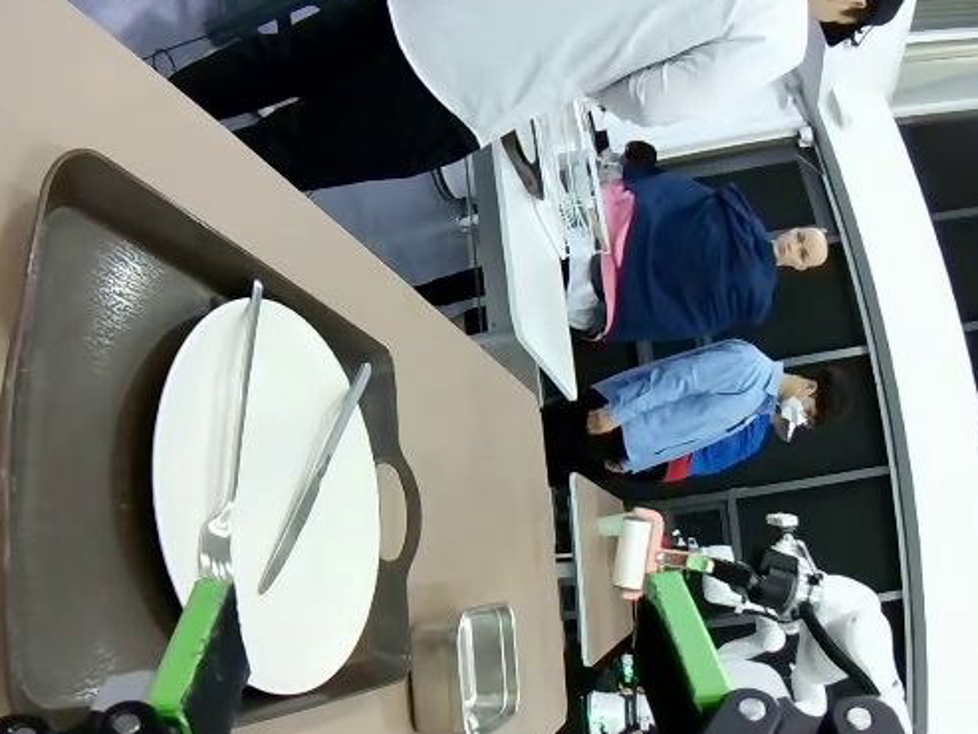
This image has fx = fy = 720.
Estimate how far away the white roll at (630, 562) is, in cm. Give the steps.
Actual size ~ 10.4 cm
Edges: (627, 590), (636, 521)
Size in pixels = sqrt((636 - 627)**2 + (590 - 521)**2) = 70 px
Depth = focal length * actual size / size in pixels = 720 * 10.4 / 70 = 107.0 cm
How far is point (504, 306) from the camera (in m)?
1.352
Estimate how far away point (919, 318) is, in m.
3.717
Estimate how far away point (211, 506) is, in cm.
39.7
